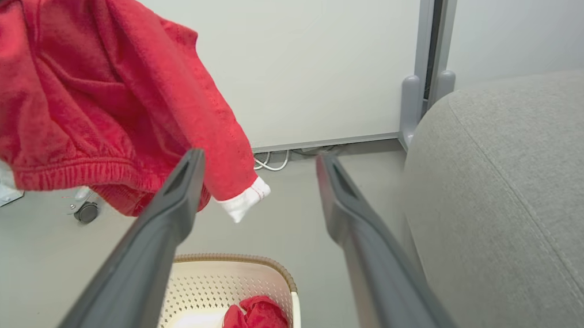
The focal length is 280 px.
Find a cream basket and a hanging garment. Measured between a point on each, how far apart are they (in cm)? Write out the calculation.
Cream basket: pixel (241, 259), depth ≈ 44.9 cm
Hanging garment: pixel (86, 83), depth ≈ 14.0 cm
Offset across the image ≈ 22.3 cm
Depth offset = 44.9 - 14.0 = 30.9 cm
Total distance = sqrt(offset across the image^2 + depth offset^2) = sqrt(22.3^2 + 30.9^2) = 38.1 cm
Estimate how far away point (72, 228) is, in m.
0.832
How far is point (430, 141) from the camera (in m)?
0.392
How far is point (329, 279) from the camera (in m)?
0.557
